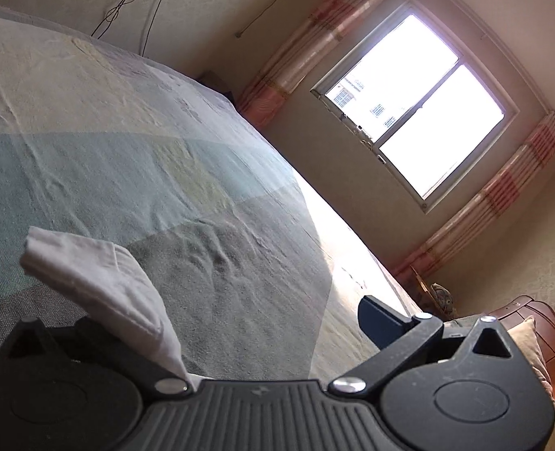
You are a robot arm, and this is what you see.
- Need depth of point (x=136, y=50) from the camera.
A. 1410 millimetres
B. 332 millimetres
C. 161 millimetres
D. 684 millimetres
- A.
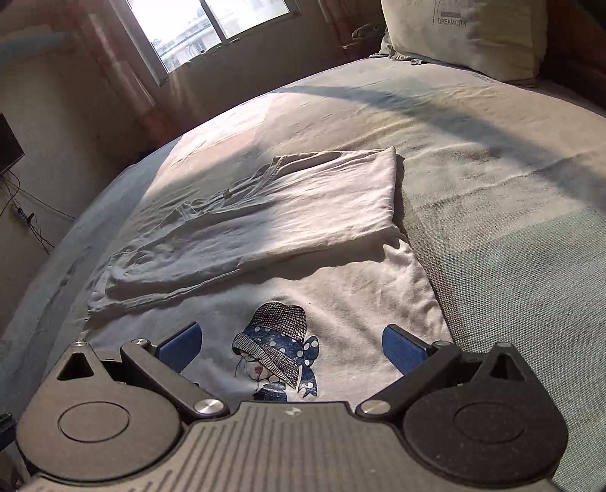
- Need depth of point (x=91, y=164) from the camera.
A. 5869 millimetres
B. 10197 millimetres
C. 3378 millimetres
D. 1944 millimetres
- D.
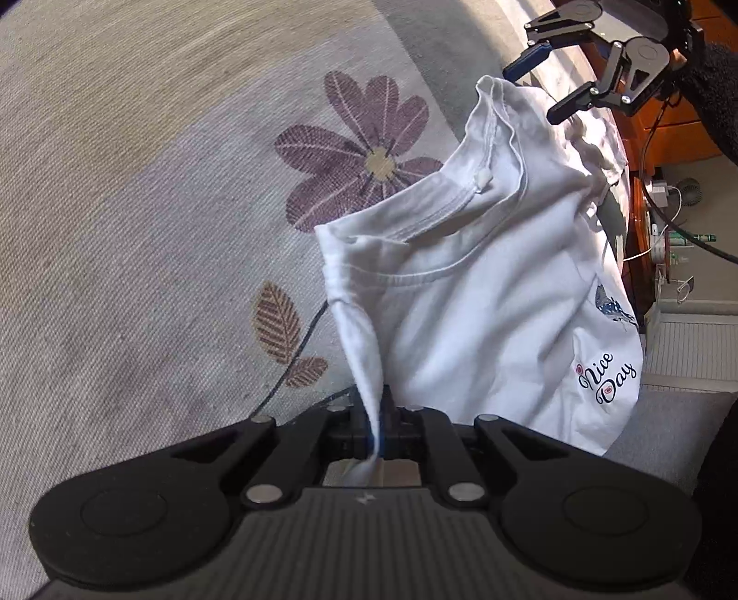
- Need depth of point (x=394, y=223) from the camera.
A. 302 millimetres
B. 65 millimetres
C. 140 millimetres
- C.
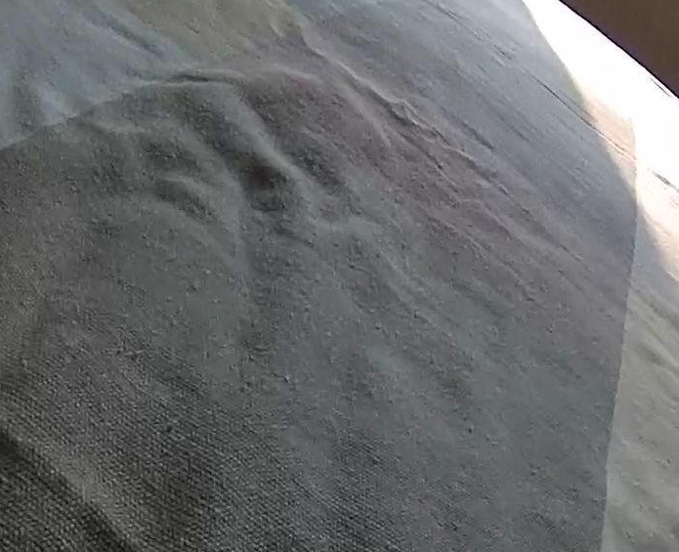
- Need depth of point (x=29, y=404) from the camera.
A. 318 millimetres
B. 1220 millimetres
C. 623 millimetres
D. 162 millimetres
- D.
